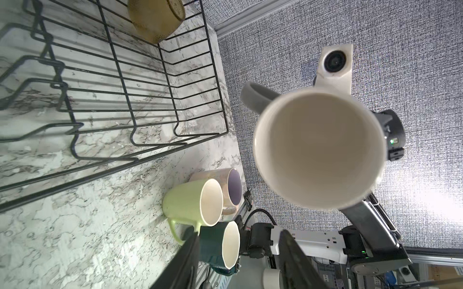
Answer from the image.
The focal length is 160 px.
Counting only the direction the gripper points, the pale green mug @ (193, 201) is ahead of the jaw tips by 0.157 metres.
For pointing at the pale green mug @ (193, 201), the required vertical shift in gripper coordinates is down.
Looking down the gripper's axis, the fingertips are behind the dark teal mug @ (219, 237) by 0.150 metres.
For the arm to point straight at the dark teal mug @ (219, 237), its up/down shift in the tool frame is 0.200 metres down.
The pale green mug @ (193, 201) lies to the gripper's left.
